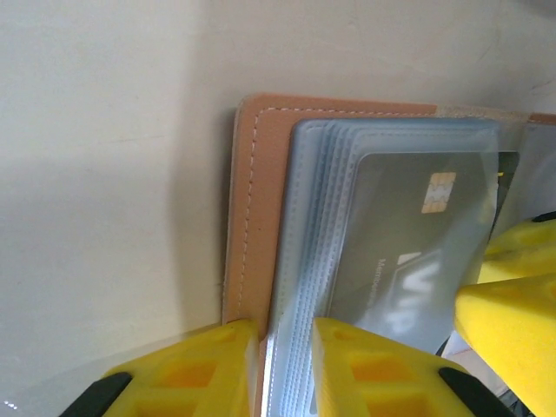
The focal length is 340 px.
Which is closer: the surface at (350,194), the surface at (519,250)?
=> The surface at (350,194)
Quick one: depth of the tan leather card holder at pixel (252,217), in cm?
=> 7.7 centimetres
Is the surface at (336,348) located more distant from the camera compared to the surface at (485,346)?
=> No
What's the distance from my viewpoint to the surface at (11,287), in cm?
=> 6.1 centimetres
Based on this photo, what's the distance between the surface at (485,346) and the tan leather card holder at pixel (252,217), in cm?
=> 8.3 centimetres
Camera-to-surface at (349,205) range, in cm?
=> 8.2 centimetres
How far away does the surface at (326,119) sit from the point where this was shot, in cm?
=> 7.6 centimetres
